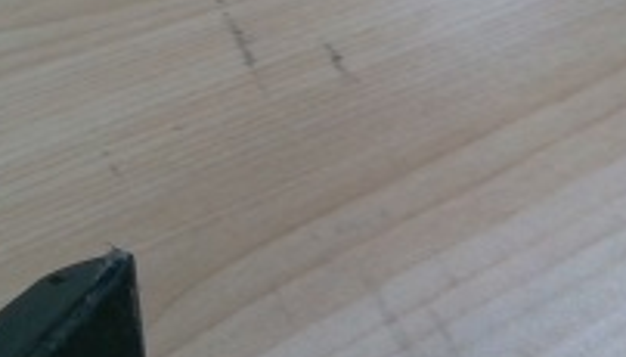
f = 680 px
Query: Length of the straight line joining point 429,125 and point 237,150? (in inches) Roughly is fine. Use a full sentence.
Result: Point 429,125 and point 237,150 sit about 2 in from each other.
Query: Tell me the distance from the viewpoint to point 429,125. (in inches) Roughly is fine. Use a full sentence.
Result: Looking through the camera, point 429,125 is about 7 in away.
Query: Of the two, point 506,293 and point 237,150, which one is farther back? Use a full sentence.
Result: Of point 506,293 and point 237,150, the one farther from the camera is point 237,150.
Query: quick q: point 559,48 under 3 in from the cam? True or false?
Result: False
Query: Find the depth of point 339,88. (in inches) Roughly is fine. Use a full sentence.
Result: Point 339,88 has a depth from the camera of 7 in.
